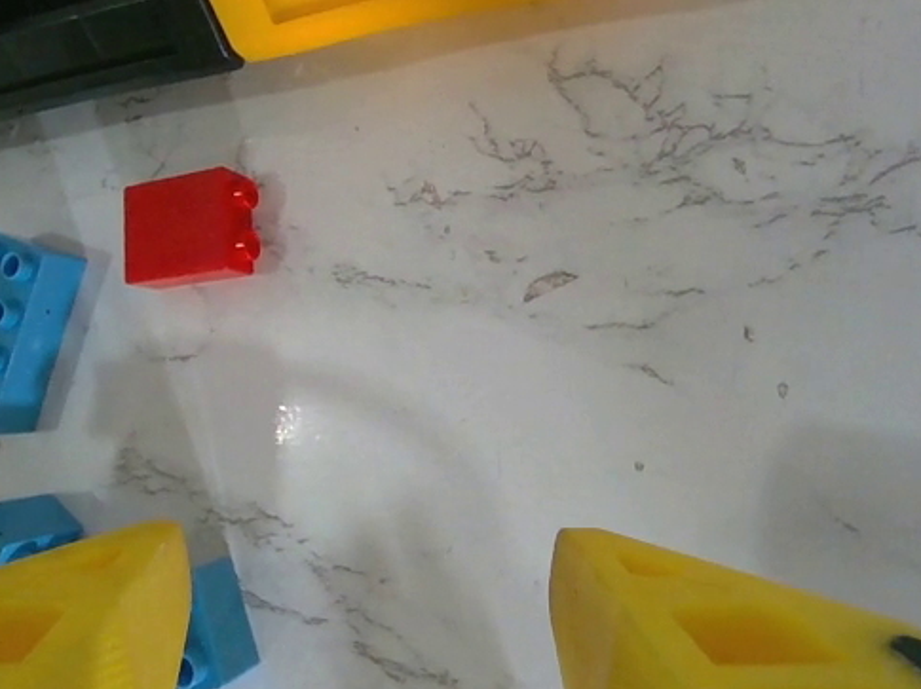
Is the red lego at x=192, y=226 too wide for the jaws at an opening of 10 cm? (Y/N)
N.
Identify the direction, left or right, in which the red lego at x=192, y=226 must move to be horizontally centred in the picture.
Right.
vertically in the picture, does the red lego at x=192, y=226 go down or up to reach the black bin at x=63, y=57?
Up.
